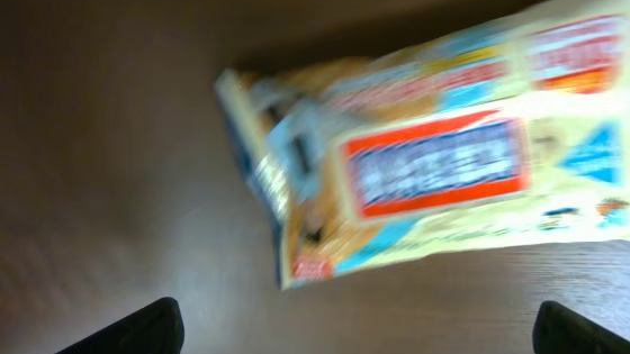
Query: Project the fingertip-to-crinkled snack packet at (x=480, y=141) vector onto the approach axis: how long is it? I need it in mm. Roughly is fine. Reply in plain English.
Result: Roughly 96 mm ahead of the tips.
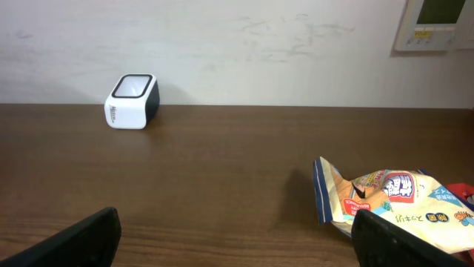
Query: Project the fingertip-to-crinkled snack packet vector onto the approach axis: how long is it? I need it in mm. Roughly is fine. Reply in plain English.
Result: Roughly 154 mm ahead of the tips.
